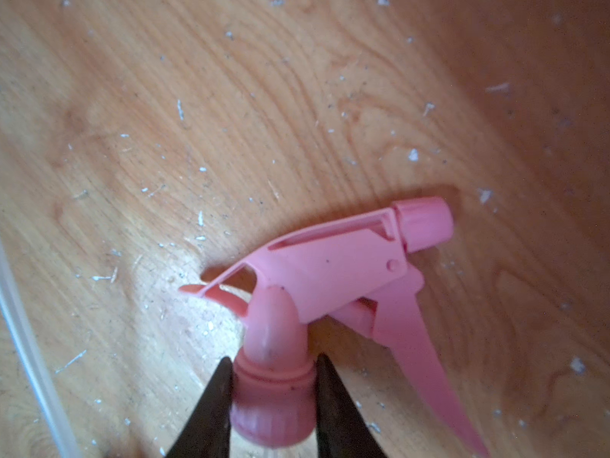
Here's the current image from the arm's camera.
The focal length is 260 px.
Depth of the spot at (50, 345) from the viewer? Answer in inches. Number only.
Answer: 4.3
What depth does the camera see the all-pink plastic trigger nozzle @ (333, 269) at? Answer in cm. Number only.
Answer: 8.4
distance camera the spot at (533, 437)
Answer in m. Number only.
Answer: 0.106
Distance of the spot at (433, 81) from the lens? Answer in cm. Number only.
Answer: 9.1
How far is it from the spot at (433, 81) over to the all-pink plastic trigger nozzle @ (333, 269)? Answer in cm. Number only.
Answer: 6.8
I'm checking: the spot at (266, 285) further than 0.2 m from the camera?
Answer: No
